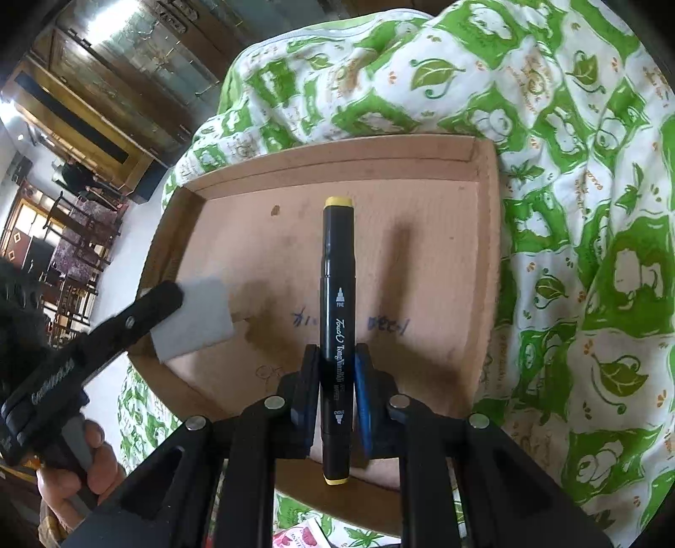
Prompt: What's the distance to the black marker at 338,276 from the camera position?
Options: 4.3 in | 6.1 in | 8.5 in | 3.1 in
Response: 4.3 in

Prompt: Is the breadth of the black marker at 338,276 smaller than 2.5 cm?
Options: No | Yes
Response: Yes

